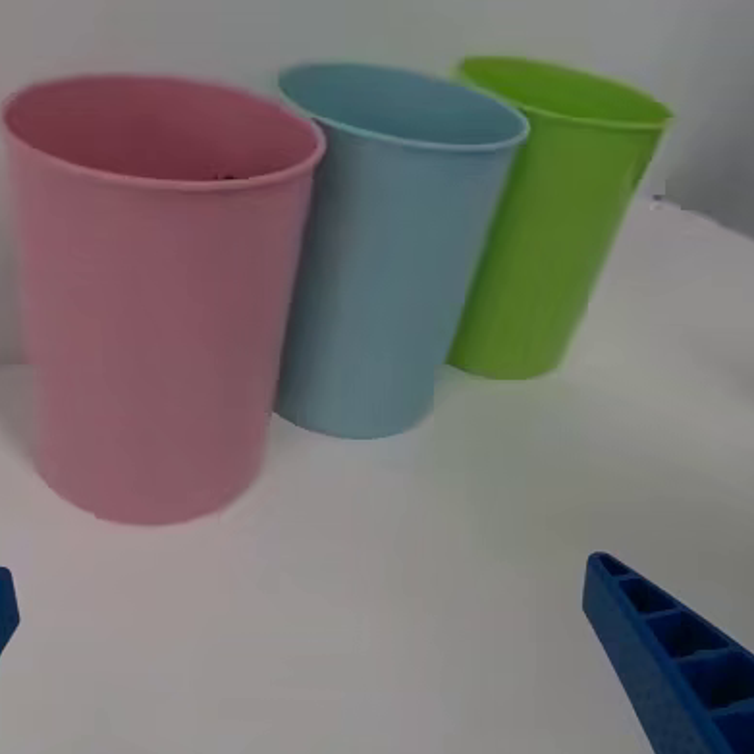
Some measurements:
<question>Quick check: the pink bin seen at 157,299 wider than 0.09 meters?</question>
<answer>Yes</answer>
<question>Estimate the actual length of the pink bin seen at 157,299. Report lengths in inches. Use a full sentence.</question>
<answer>The maximum extent of the pink bin seen at 157,299 is roughly 10.4 inches.</answer>
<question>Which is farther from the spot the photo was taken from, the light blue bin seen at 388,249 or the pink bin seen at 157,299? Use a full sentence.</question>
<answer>Of the light blue bin seen at 388,249 and the pink bin seen at 157,299, the more distant from the viewpoint is the light blue bin.</answer>
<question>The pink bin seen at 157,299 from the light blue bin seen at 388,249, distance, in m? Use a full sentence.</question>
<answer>distance from the pink bin seen at 157,299 to the light blue bin seen at 388,249 is roughly 0.156 meters</answer>
